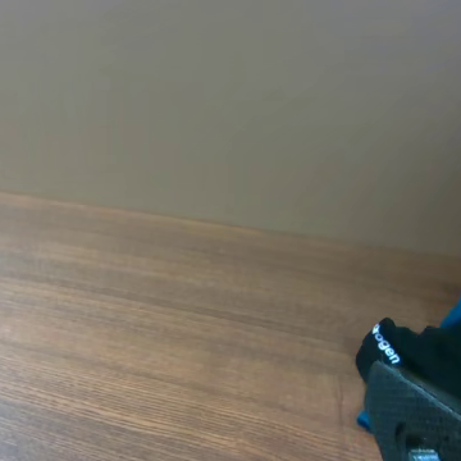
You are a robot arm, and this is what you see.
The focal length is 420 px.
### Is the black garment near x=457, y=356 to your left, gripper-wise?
no

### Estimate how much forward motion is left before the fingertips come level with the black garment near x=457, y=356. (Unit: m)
0.21 m

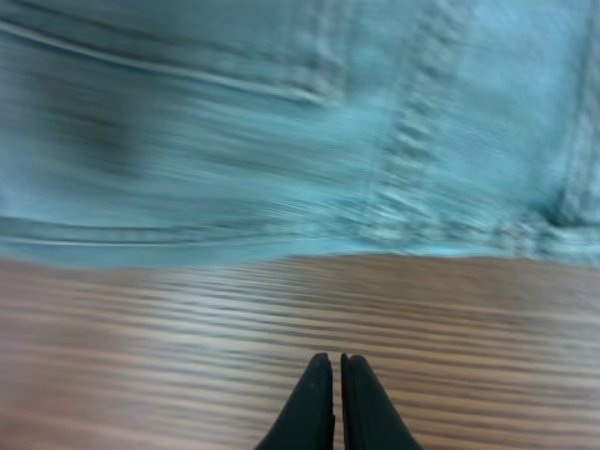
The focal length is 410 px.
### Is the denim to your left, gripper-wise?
yes

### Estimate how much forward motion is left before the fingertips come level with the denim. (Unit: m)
0.09 m

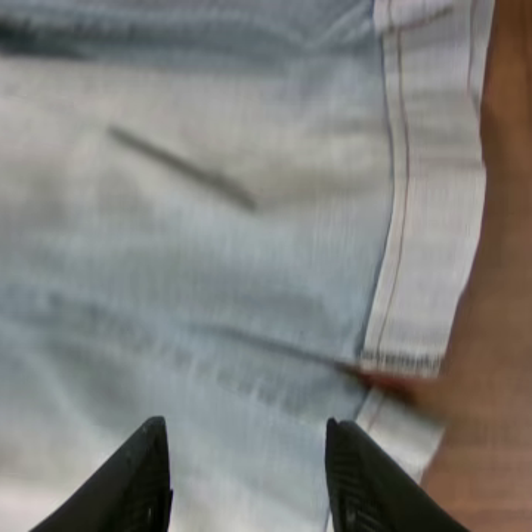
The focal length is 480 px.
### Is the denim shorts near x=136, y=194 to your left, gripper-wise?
yes

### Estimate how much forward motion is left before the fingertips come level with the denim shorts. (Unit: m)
0.15 m

